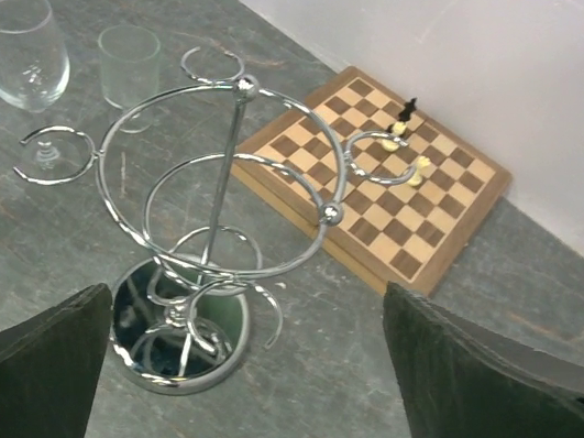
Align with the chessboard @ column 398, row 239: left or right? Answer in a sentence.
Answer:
The side of the gripper that the chessboard @ column 398, row 239 is on is the right.
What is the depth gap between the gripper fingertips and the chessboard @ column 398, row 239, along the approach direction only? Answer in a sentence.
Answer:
Counting only the direction the gripper points, the chessboard @ column 398, row 239 is ahead of the jaw tips by 272 mm.
